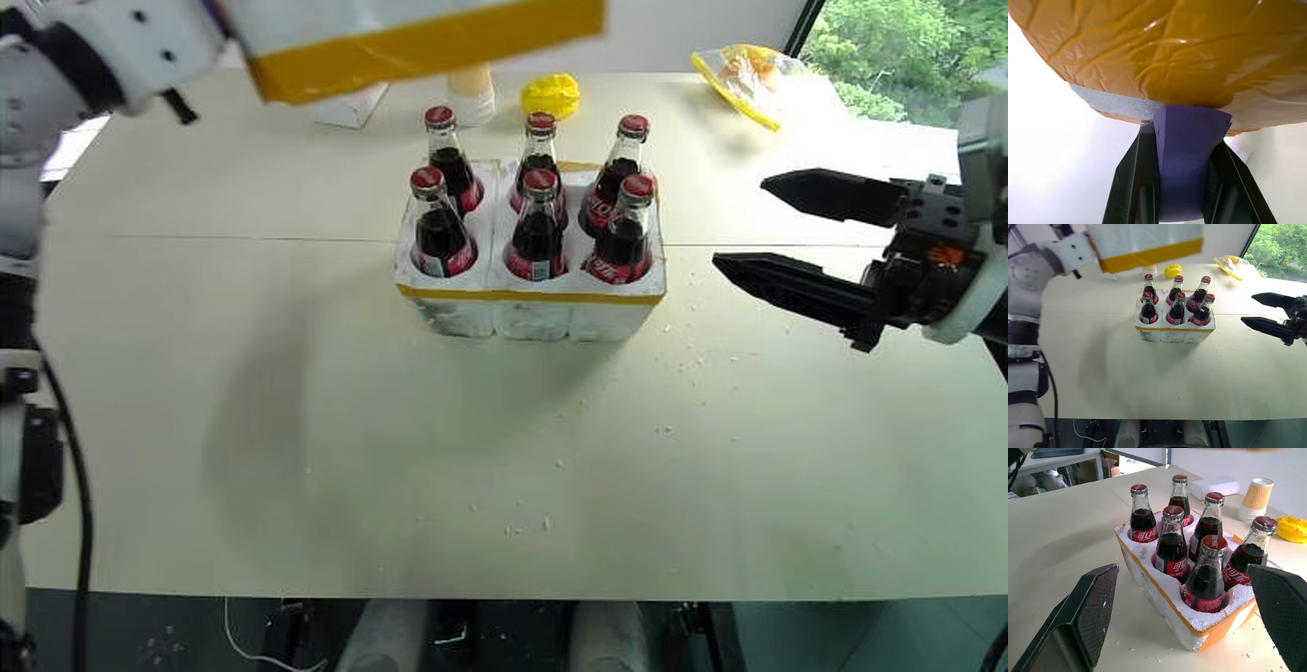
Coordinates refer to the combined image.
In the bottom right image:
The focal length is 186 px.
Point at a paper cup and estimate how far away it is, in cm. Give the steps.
Location: (1256, 500)
Edge pixels: (1247, 522), (1266, 478)
Apparent span = sqrt((1266 - 1247)^2 + (522 - 478)^2) = 48 px
True span: about 13.1 cm
Depth = focal length * true span / apparent span = 186 * 13.1 / 48 = 50.8 cm
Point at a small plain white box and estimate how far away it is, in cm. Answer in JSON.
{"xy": [1213, 487], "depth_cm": 62.4}
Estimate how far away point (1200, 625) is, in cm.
20.5
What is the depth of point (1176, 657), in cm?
27.0
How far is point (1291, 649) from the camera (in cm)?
6.7
